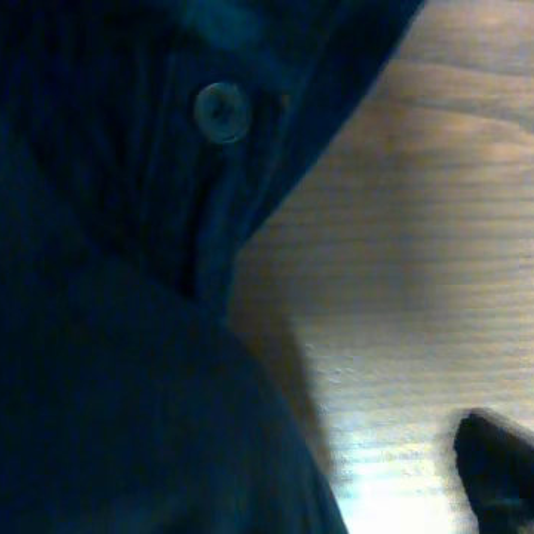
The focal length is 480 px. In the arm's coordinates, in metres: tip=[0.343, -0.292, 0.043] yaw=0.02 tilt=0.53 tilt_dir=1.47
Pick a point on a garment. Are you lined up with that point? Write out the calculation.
Garment: pixel (71, 365)
Going straight down, the gripper lands at: (225, 399)
Offset right in the image ≈ -0.041 m
Offset up in the image ≈ 0.010 m
Image right, in the arm's axes = (cos(yaw), sin(yaw)) = (cos(0.02), sin(0.02)) = (1.000, 0.020)
Image up, in the arm's axes = (-sin(yaw), cos(yaw)) = (-0.020, 1.000)
Move = offset right · image right + offset up · image up = -0.041 · (1.000, 0.020) + 0.010 · (-0.020, 1.000) = (-0.041, 0.009) m
Target = tip + move = (0.343, -0.292) + (-0.041, 0.009) = (0.302, -0.283) m
Length of the move = √((-0.041)² + 0.009²) = 0.042 m
Lined up (within 0.02 m)? 0.042 ≥ 0.02, so no
